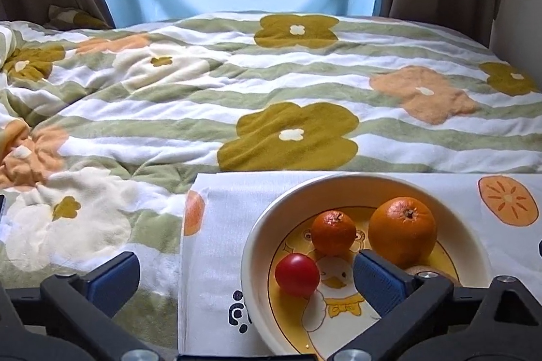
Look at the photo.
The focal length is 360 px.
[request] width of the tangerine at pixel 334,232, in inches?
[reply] Approx. 1.4 inches.
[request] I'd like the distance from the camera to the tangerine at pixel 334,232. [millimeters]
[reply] Approx. 271 millimeters.
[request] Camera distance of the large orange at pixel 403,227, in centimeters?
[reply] Approx. 25.2 centimeters.
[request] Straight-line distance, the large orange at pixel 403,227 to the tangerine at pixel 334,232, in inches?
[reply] Approx. 2.1 inches.
